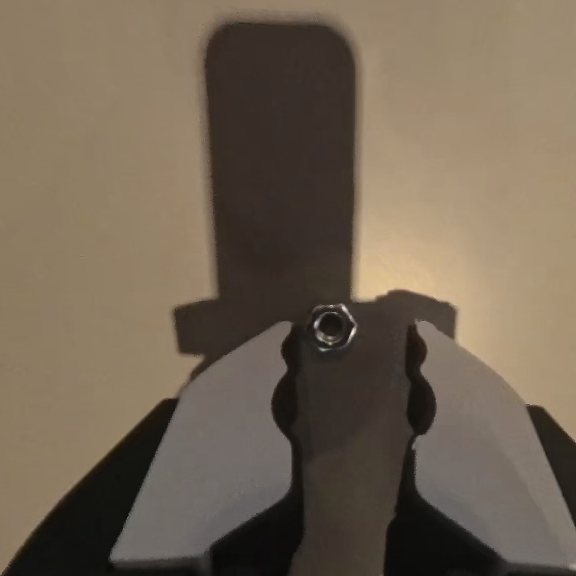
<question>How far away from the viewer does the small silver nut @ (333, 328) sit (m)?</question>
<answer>0.153 metres</answer>
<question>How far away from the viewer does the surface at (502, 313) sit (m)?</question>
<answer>0.145 metres</answer>
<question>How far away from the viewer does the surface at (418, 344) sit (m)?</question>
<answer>0.114 metres</answer>
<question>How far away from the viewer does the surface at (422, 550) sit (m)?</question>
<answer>0.063 metres</answer>
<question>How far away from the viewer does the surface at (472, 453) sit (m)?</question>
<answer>0.071 metres</answer>
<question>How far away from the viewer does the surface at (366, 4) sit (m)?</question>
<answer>0.143 metres</answer>
